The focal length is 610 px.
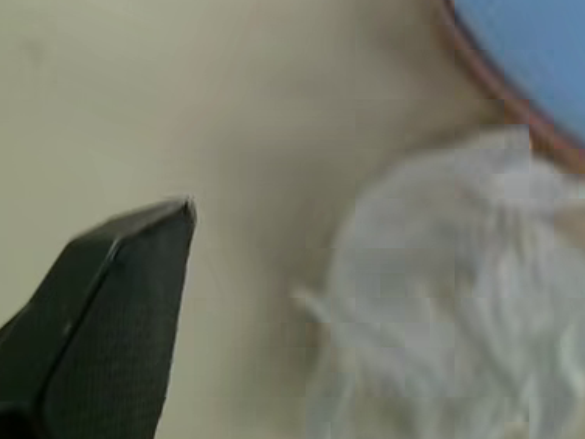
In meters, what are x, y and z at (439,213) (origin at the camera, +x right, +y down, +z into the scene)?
(0.031, -0.001, 0.128)

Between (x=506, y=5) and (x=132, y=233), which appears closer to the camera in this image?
(x=132, y=233)

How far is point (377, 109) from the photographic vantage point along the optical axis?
167mm

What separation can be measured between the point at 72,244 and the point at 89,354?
15 millimetres

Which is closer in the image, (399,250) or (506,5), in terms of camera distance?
(399,250)

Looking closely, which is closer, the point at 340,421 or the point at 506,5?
the point at 340,421

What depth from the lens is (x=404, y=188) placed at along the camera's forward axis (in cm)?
13.3

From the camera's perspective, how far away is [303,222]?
0.512 feet

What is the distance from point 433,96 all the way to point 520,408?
8.7 cm

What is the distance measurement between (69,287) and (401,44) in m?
0.130

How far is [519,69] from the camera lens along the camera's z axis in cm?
15.1

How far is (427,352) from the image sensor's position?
0.387 ft

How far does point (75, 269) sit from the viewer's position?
7.2cm

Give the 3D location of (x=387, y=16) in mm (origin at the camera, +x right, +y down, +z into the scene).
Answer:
(28, -60, 175)

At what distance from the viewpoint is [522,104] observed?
146 mm

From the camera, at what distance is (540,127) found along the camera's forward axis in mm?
146

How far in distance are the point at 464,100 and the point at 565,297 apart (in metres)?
0.066
